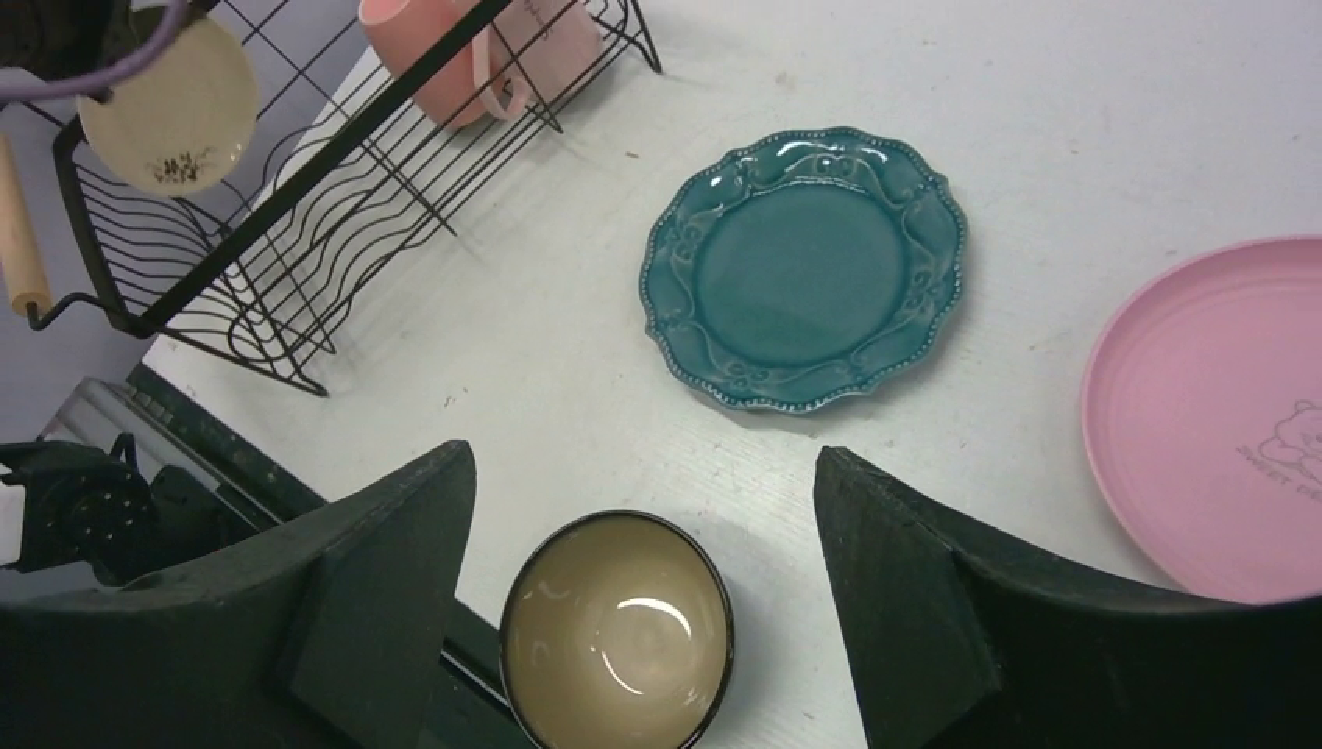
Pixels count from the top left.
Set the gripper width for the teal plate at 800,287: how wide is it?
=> 19.5 cm
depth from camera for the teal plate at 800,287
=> 43.2 cm
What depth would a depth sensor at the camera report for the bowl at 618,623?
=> 38.4 cm
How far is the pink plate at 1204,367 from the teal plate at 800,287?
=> 21.4 cm
